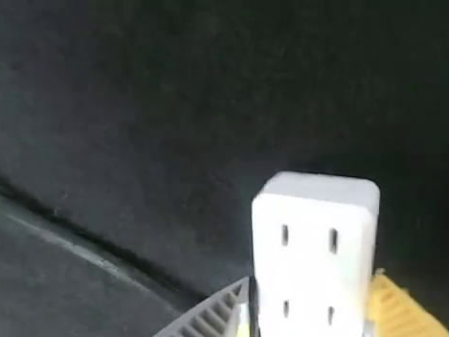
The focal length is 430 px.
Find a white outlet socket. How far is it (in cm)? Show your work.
Pixel: (315, 273)
Endpoints: (252, 263), (369, 276)
Span in pixels = √((369 - 252)² + (276 - 263)²) = 118 px
True span ≈ 3.1 cm
Depth = focal length × true span / span in pixels = 430 × 3.1 / 118 = 11.3 cm
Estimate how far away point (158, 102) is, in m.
0.12
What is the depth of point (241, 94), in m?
0.12
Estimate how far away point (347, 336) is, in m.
0.12
